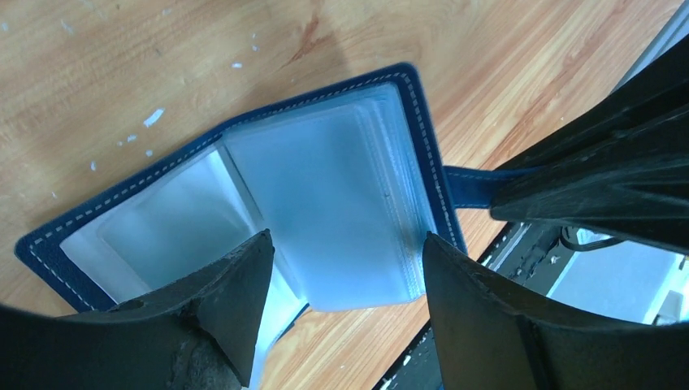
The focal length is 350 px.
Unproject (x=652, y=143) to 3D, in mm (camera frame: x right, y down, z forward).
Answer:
(75, -14, 86)

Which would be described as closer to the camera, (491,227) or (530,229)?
(491,227)

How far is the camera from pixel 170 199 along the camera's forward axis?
0.134 metres

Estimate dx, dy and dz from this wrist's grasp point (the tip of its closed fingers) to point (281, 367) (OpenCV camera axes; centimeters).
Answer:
(-3.6, 7.4, 3.9)

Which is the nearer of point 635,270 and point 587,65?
point 587,65

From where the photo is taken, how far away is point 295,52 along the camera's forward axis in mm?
155

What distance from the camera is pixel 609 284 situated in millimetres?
480

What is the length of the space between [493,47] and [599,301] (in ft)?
1.360

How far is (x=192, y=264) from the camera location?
0.143 metres

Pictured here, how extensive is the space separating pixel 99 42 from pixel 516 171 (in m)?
0.147

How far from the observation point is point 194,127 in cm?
13.8

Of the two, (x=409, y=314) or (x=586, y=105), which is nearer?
(x=409, y=314)

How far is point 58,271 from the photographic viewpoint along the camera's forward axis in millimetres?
119

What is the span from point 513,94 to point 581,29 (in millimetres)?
107

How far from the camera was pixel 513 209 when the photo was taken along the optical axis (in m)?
0.120

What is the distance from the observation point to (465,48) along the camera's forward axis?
0.217 meters

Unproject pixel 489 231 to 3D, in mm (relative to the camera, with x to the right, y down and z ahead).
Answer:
(110, 27, 278)

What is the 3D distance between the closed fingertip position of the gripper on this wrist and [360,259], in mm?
10

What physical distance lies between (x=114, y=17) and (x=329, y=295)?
0.135 metres

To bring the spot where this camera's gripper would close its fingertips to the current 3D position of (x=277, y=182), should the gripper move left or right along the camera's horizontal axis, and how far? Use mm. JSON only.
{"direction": "left", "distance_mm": 28}

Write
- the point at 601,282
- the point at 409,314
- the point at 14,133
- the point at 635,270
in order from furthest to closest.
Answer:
the point at 635,270 → the point at 601,282 → the point at 409,314 → the point at 14,133

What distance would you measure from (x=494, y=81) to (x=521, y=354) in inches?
8.59

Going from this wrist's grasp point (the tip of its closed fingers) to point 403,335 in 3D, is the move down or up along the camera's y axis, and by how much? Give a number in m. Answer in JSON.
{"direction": "down", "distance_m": 0.078}

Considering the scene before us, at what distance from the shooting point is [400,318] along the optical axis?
0.782 ft

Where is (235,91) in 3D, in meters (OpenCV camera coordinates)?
(-0.048, -0.044, 0.144)

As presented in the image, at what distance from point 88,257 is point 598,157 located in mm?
165

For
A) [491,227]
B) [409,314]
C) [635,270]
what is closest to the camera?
[409,314]
